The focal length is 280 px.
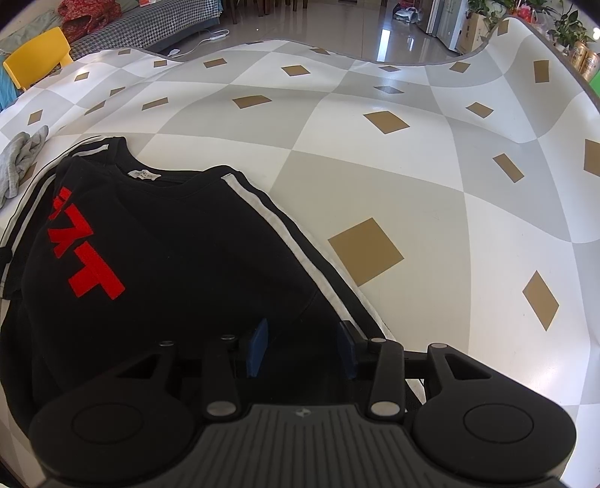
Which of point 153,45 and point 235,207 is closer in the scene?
point 235,207

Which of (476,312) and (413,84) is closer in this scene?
(476,312)

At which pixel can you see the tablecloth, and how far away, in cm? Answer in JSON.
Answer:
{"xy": [413, 188], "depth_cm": 23.6}

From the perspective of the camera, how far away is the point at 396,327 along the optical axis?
17.2cm

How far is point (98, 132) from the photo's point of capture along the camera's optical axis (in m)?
0.298

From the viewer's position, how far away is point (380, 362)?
79 mm

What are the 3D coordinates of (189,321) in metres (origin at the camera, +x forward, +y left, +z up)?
(0.138, 0.059, -0.032)

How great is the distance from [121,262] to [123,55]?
91.9cm

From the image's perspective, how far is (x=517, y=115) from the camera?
1.053 feet

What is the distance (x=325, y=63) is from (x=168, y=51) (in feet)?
4.420

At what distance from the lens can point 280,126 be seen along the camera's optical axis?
281mm

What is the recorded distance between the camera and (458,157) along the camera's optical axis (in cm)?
26.5

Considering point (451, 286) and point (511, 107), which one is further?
point (511, 107)

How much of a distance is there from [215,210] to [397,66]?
0.623m

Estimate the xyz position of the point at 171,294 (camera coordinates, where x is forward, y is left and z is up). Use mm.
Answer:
(142, 72, -18)

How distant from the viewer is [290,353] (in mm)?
141

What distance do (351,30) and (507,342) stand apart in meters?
2.355

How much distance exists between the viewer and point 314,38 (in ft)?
4.606
